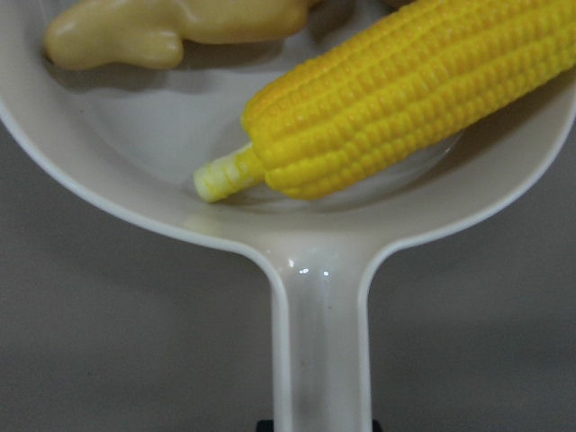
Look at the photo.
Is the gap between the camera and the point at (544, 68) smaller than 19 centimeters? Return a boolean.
True
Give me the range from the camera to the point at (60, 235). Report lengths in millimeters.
Close to 181 millimeters.
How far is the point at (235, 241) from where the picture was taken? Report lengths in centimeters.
13 centimeters, roughly.
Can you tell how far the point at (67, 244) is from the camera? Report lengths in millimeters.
About 182 millimeters.
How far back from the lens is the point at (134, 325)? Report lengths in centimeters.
It's about 19 centimeters away.
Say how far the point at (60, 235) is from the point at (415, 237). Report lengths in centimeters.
~15 centimeters
